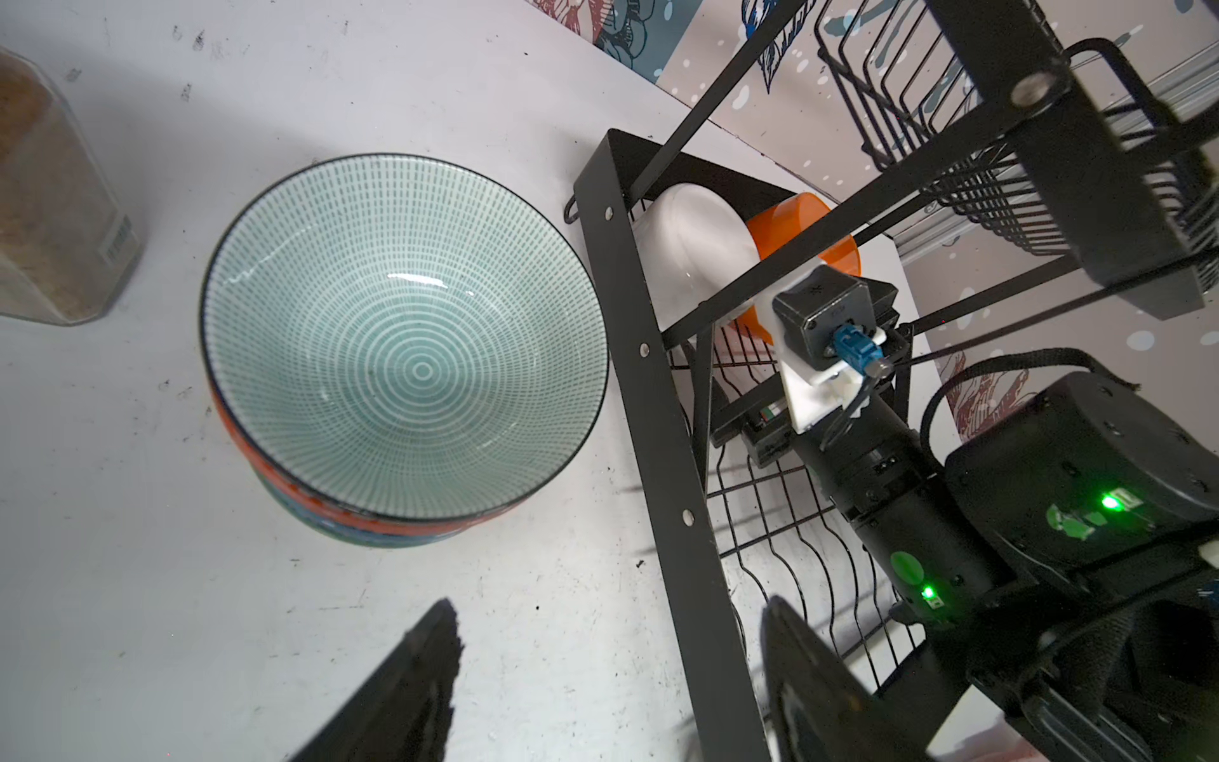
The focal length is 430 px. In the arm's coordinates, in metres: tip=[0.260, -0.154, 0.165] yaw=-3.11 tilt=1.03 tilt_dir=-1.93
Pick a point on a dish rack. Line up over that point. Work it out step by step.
Dish rack: pixel (988, 136)
Spot straight below the gripper: (436, 606)
Gap right in the picture ≈ 0.094 m
Gap up in the picture ≈ 0.124 m
Picture right, in the arm's axes = (cos(yaw), sin(yaw)) = (cos(-3.11), sin(-3.11)) = (-1.000, -0.032)
Picture up, in the arm's axes = (-sin(yaw), cos(yaw)) = (0.032, -1.000)
Move = gap right × picture right + gap up × picture up = 0.094 × (-1.000, -0.032) + 0.124 × (0.032, -1.000) = (-0.090, -0.127) m
Target = tip + move = (0.260, -0.154) + (-0.090, -0.127) = (0.170, -0.281) m
Distance to move = √((-0.090)² + (-0.127)²) = 0.156 m
Already lined up (within 0.02 m)? 0.156 ≥ 0.02, so no
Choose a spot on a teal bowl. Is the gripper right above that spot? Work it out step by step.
Teal bowl: pixel (404, 329)
Spot straight below the gripper: (436, 606)
Gap right in the picture ≈ -0.045 m
Gap up in the picture ≈ 0.091 m
Picture right, in the arm's axes = (cos(yaw), sin(yaw)) = (cos(-3.11), sin(-3.11)) = (-1.000, -0.032)
Picture up, in the arm's axes = (-sin(yaw), cos(yaw)) = (0.032, -1.000)
Move = gap right × picture right + gap up × picture up = -0.045 × (-1.000, -0.032) + 0.091 × (0.032, -1.000) = (0.048, -0.090) m
Target = tip + move = (0.260, -0.154) + (0.048, -0.090) = (0.308, -0.244) m
Distance to move = √(0.048² + (-0.090)²) = 0.102 m
Lined up (within 0.02 m)? 0.102 ≥ 0.02, so no
